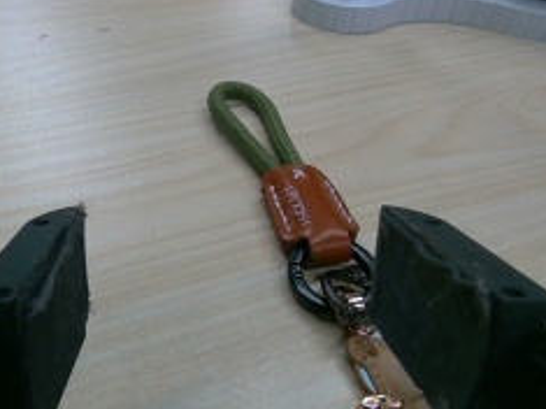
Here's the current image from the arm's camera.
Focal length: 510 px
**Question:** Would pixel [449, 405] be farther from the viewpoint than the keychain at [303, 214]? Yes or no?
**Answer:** No.

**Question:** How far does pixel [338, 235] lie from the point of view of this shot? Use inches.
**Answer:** 6.2 inches.

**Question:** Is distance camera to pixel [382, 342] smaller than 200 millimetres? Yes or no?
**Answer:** Yes.

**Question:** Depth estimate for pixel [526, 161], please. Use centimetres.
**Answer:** 22.3 centimetres.

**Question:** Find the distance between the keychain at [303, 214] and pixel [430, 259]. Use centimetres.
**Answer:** 7.8 centimetres.

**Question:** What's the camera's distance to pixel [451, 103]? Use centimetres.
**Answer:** 25.1 centimetres.

